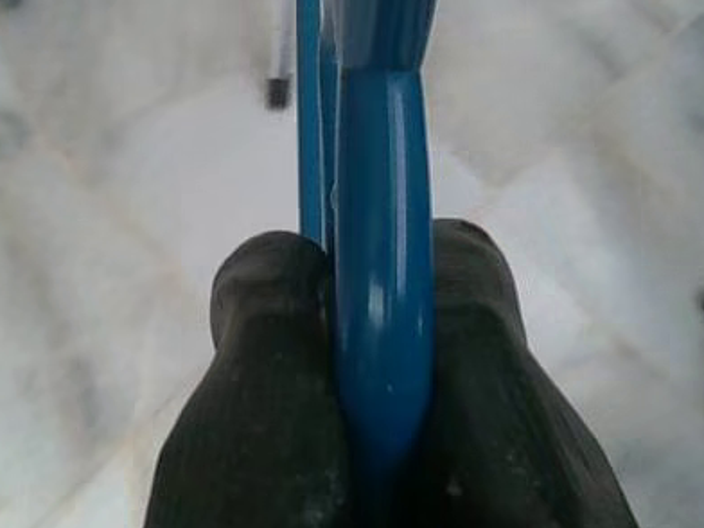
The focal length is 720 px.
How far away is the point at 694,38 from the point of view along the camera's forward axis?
82.2 cm

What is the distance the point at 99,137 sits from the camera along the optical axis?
714 mm

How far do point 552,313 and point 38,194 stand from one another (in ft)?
1.662

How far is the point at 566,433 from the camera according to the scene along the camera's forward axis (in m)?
0.060

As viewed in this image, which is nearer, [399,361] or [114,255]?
[399,361]

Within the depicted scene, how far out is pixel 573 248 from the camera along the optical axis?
716 millimetres

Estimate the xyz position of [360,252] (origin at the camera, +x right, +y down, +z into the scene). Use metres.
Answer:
(0.001, -0.001, 0.066)

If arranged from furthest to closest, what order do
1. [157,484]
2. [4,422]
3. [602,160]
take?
[602,160]
[4,422]
[157,484]

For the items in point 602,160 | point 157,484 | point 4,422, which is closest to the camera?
point 157,484

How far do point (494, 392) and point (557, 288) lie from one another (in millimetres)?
662

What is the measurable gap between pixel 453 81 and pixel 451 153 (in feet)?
0.282

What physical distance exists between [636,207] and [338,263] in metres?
0.737

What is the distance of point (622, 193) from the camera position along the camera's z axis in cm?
74.9

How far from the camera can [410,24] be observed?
0.216 ft

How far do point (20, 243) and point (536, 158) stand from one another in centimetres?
51.6

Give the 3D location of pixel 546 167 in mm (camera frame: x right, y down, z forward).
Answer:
(194, -96, 743)

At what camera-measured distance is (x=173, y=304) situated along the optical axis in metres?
0.669

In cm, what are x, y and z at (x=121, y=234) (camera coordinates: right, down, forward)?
(-22.3, -2.8, 68.4)

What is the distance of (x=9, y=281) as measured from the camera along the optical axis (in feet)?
2.185

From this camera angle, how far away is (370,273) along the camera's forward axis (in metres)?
0.066

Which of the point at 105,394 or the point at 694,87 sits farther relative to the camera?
the point at 694,87

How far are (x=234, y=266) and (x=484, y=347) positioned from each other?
33 millimetres

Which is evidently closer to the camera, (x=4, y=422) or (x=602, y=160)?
(x=4, y=422)
